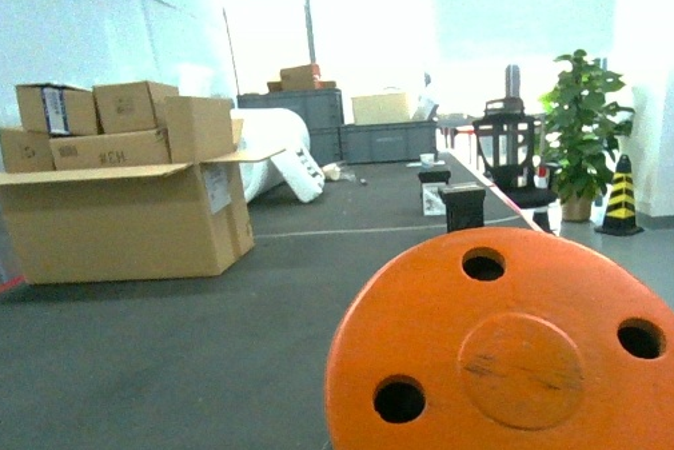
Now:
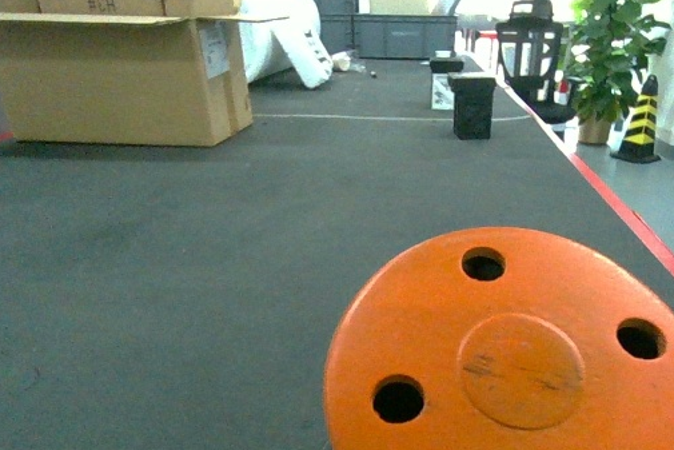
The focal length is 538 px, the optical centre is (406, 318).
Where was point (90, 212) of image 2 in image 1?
[104, 361]
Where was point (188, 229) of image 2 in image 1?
[203, 372]
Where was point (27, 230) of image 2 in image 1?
[43, 387]
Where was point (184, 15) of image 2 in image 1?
[189, 161]
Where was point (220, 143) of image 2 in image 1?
[225, 271]
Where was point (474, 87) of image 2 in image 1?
[465, 200]
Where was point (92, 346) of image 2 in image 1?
out of view
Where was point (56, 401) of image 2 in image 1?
out of view
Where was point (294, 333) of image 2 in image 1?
out of view
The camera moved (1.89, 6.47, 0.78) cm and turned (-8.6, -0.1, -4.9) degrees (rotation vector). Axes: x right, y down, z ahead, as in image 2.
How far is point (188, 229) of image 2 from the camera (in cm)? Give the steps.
Same point in image 1: (203, 372)
Lens distortion: small
Corrected for the turn = (203, 372) rotated by (8.6, 0.1, 4.9) degrees = (204, 274)
Parallax in y = 274 - 229 = 45 px
Pixels from centre = 274 - 318 = -44 px
Depth = (focal length * move down - pixels from centre * move ahead) / parallax = (538 * 6.47 - (-44) * 0.78) / 45 = (3480.86 - (-34.32)) / 45 = 3515.18 / 45 = 78.1 cm
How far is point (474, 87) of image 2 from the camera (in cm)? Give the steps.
Same point in image 1: (465, 200)
Lens distortion: small
Corrected for the turn = (465, 200) rotated by (8.6, 0.1, 4.9) degrees = (483, 118)
Parallax in y = 118 - 87 = 31 px
Pixels from centre = 118 - 318 = -200 px
Depth = (focal length * move down - pixels from centre * move ahead) / parallax = (538 * 6.47 - (-200) * 0.78) / 31 = (3480.86 - (-156)) / 31 = 3636.86 / 31 = 117.3 cm
